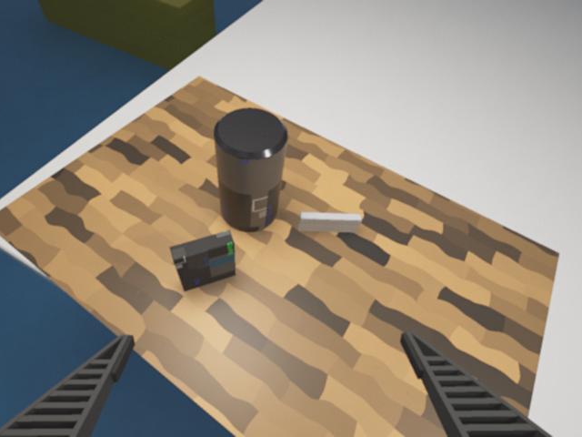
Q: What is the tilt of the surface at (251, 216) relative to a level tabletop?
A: roughly 90°
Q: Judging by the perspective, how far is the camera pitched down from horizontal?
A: roughly 55°
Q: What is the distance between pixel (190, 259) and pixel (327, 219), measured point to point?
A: roughly 156 millimeters
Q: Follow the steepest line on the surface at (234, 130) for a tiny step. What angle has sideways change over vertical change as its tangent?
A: roughly 90°
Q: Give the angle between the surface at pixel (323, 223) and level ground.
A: roughly 88°
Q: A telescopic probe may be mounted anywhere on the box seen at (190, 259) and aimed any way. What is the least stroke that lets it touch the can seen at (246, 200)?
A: roughly 39 millimeters
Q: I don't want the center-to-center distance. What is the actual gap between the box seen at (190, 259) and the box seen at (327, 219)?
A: roughly 84 millimeters
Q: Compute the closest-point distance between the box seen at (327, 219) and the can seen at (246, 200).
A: roughly 26 millimeters
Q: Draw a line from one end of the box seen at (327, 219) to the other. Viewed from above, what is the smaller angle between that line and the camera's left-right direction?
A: roughly 2°
